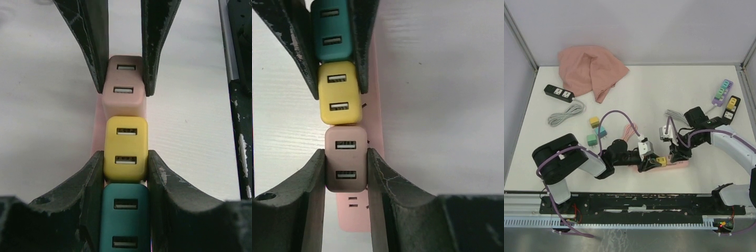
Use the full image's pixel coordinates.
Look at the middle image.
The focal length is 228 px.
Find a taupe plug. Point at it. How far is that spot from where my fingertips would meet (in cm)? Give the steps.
Where the fingertips would meet: pixel (346, 152), depth ≈ 15.0 cm
Taupe plug: pixel (346, 157), depth ≈ 13.5 cm
Ahead = object depth - fingertip depth = 13.5 - 15.0 = -1.5 cm
Right of the fingertips ≈ 0.0 cm
Down from the fingertips ≈ 0.1 cm
Distance = √(ahead² + right² + down²) = √((-1.5)² + 0.0² + 0.1²) = 1.5 cm
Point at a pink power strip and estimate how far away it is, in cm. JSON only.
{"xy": [353, 212], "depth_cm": 18.9}
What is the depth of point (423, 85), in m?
0.212
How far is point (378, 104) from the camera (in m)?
0.189
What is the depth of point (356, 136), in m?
0.135
